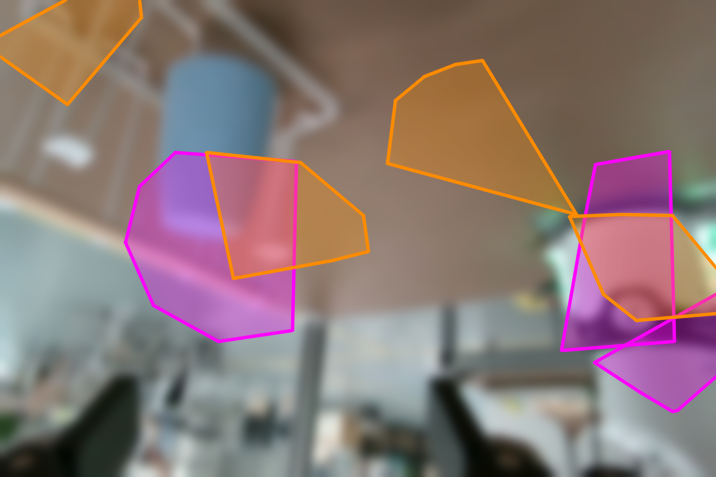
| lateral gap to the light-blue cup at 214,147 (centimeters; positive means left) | +6 |
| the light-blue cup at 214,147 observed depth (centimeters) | 31 |
